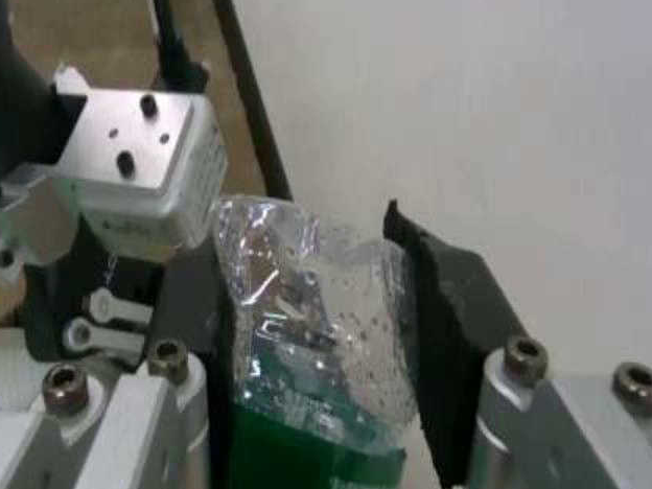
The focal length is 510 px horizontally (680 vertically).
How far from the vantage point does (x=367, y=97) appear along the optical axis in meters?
0.503

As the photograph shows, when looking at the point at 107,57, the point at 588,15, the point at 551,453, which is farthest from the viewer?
the point at 107,57

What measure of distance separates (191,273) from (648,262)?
0.260 meters

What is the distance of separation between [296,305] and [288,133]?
1.950ft

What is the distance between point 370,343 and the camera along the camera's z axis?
0.107m

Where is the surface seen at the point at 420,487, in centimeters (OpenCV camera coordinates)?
(8.8, 17.5, 49.6)

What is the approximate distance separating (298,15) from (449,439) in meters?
0.576

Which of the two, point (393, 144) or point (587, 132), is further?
point (393, 144)

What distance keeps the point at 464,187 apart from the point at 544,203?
7.2 cm

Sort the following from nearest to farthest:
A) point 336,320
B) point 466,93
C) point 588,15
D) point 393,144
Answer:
point 336,320 < point 588,15 < point 466,93 < point 393,144

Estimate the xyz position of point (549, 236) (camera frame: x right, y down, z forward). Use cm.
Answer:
(13.7, -0.3, 33.3)

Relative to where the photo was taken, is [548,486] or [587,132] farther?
[587,132]

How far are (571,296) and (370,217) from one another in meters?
0.229

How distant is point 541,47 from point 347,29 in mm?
239

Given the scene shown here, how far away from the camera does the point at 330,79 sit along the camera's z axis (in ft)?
1.865

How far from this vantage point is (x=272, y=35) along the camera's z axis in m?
0.700

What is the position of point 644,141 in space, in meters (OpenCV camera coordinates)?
(0.159, -0.039, 0.276)

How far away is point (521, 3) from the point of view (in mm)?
332

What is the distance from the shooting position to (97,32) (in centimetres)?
77.6

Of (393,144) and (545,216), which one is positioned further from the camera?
(393,144)

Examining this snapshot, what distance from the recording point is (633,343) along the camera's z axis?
0.292m

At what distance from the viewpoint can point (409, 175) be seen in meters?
0.457

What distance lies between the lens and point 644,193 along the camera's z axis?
0.279 metres
